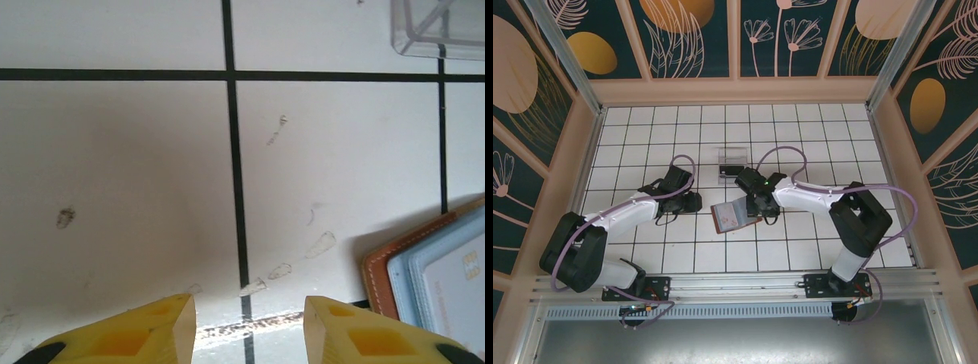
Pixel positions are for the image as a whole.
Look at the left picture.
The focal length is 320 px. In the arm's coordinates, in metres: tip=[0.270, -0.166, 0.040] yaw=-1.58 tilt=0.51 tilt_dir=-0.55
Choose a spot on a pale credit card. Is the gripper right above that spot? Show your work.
Pale credit card: pixel (471, 281)
Going straight down, the gripper lands at: (226, 278)
Offset right in the picture ≈ 0.105 m
Offset up in the picture ≈ -0.005 m
Picture right, in the arm's axes = (cos(yaw), sin(yaw)) = (cos(-1.58), sin(-1.58)) = (-0.009, -1.000)
Picture up, in the arm's axes = (-sin(yaw), cos(yaw)) = (1.000, -0.009)
Move = offset right × picture right + offset up × picture up = 0.105 × (-0.009, -1.000) + (-0.005) × (1.000, -0.009) = (-0.006, -0.105) m
Goal = tip + move = (0.270, -0.166) + (-0.006, -0.105) = (0.264, -0.271) m
Distance to move = √((-0.006)² + (-0.105)²) = 0.105 m
Lined up (within 0.02 m)? 0.105 ≥ 0.02, so no
